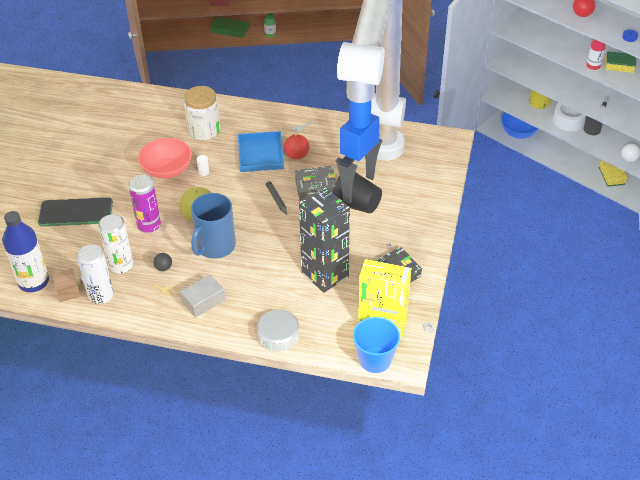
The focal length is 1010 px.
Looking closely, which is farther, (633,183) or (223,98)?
(633,183)

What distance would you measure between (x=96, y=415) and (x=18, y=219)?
0.93 metres

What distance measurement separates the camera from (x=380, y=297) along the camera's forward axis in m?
1.95

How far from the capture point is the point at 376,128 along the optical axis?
6.435 ft

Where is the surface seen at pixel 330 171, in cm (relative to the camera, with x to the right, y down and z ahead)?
(2.4, -15.7, 231.5)

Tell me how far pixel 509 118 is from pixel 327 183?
1.44m

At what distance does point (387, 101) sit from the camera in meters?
2.26

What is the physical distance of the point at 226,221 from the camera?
2112mm

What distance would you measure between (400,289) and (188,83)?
2038 millimetres

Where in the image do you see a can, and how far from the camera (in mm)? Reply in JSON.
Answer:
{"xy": [95, 274], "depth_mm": 2021}

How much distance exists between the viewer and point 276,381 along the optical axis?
2835 mm

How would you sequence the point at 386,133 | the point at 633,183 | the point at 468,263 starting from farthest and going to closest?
1. the point at 633,183
2. the point at 468,263
3. the point at 386,133

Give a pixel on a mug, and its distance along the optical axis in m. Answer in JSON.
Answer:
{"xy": [216, 232], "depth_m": 2.118}

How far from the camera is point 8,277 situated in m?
2.15

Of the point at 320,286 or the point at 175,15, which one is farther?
the point at 175,15

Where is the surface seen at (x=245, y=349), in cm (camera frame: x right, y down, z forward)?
(-14.8, 21.8, 201.3)

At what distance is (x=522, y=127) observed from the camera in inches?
139.27

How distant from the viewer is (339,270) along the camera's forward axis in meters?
2.10

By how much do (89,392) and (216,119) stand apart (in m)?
0.91
